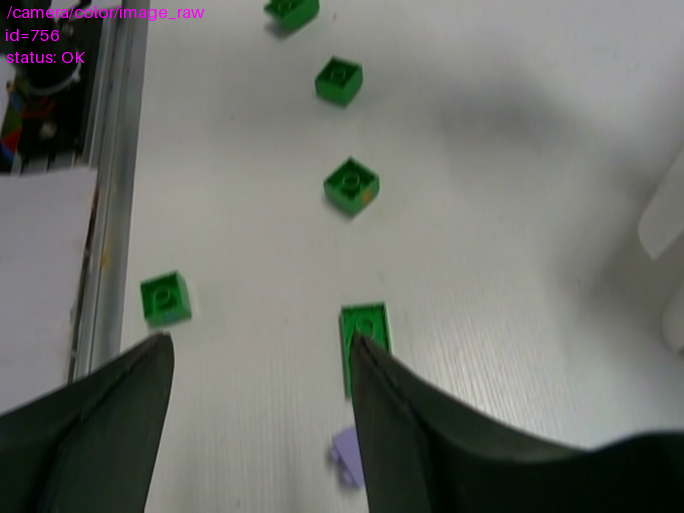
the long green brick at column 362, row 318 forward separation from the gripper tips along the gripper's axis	12.6 centimetres
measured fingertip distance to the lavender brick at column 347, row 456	17.1 centimetres
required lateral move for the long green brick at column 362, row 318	right
